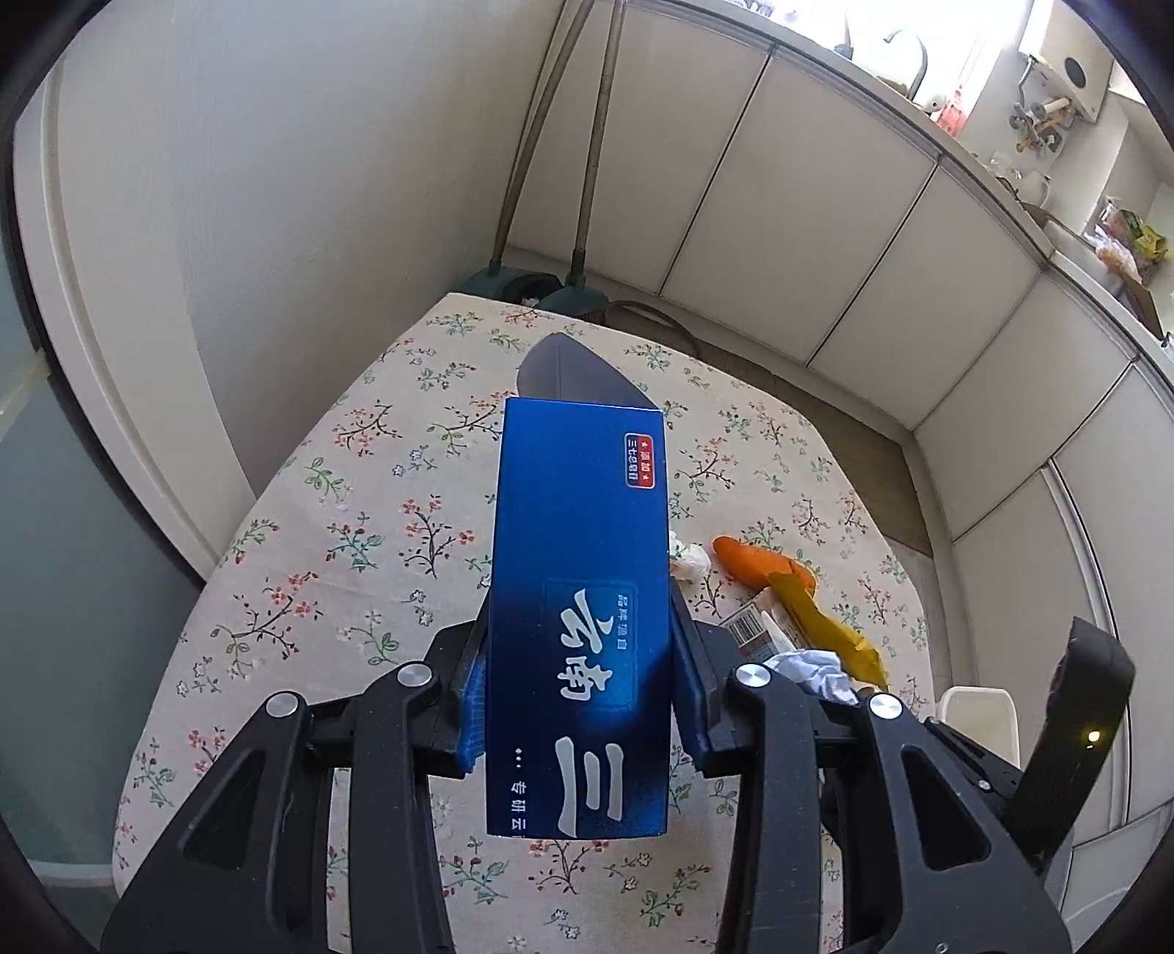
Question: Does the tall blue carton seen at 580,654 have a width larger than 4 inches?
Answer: No.

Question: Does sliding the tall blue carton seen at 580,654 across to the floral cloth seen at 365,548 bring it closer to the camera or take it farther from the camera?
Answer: farther

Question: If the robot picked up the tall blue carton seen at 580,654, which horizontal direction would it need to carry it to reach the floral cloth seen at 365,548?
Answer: left

